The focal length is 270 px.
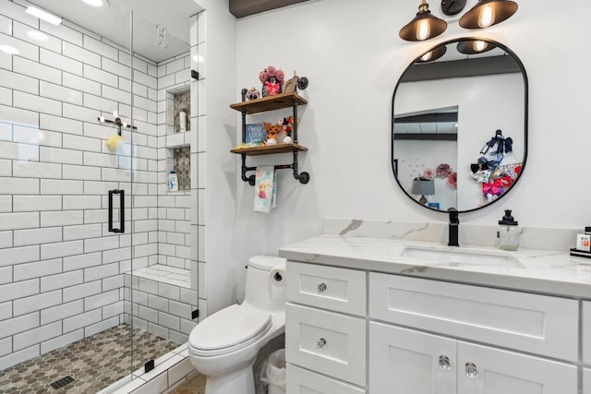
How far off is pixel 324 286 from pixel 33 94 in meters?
2.11

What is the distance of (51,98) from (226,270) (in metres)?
1.64

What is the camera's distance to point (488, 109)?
1.35 m

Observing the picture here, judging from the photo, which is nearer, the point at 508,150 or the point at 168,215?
the point at 508,150

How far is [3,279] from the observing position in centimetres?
157

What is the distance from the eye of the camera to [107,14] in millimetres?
1797

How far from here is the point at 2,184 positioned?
154cm

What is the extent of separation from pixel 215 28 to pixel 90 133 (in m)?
1.17

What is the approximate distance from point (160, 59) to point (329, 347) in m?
2.43

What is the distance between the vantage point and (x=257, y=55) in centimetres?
198

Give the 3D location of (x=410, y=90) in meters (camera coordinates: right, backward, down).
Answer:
(0.65, -1.52, -0.60)

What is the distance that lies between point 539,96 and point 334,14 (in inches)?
48.5

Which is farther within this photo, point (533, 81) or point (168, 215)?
point (168, 215)

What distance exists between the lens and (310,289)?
3.79 ft

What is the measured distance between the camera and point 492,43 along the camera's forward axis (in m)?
1.34

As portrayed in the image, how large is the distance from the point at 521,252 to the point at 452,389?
0.70 m

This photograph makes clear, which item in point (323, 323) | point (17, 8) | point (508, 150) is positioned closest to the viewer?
point (323, 323)

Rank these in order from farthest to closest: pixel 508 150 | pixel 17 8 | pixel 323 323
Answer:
1. pixel 17 8
2. pixel 508 150
3. pixel 323 323

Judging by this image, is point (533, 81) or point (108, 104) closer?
point (533, 81)

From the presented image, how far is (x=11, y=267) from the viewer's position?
1.61 meters

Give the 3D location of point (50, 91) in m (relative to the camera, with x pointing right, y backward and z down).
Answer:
(-1.61, -1.75, -0.69)

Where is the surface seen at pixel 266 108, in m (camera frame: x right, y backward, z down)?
(-0.21, -1.89, -0.63)

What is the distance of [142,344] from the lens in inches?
70.6
